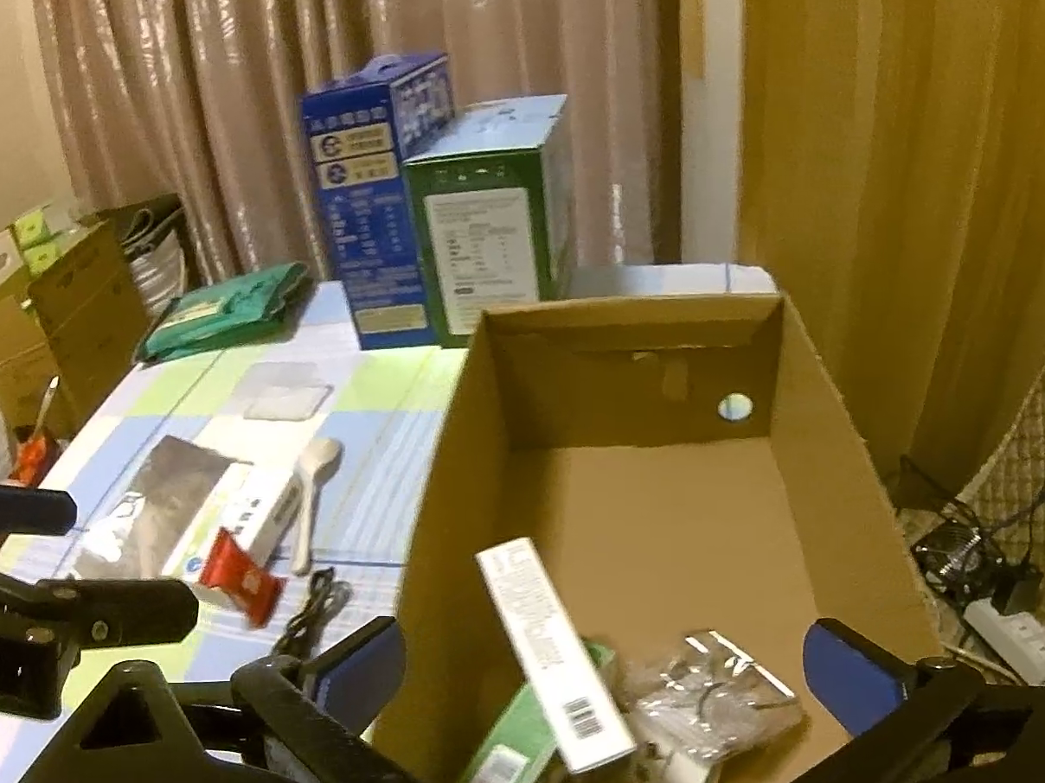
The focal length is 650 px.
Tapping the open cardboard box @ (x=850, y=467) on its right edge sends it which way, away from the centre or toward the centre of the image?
Toward the centre

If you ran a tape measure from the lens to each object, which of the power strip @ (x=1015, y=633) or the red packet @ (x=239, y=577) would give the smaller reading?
The red packet

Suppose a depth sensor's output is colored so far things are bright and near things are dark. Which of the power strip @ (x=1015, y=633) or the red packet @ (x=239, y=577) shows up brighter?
The power strip

